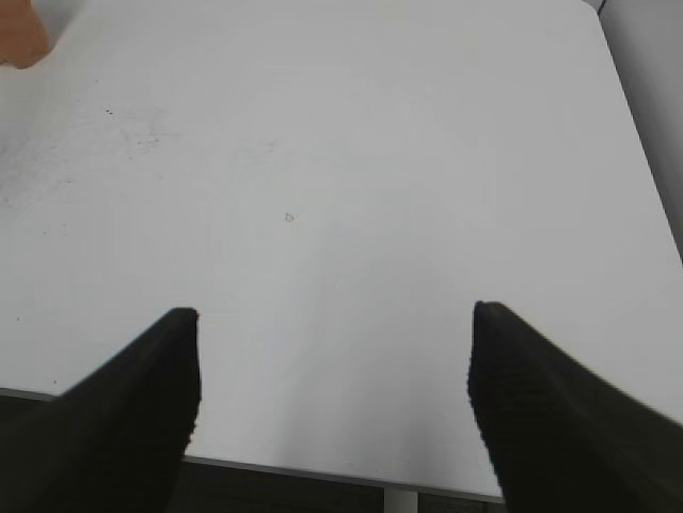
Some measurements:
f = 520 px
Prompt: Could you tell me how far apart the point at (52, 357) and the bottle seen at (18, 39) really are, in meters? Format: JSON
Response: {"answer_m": 0.32}

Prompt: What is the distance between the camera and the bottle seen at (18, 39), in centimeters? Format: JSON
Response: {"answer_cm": 49}

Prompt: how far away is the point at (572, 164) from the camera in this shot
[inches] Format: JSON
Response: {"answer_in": 19}

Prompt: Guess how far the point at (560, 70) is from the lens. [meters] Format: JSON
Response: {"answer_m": 0.58}

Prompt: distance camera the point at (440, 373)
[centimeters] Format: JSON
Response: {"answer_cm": 36}

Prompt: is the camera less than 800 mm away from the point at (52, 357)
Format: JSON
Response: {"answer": true}

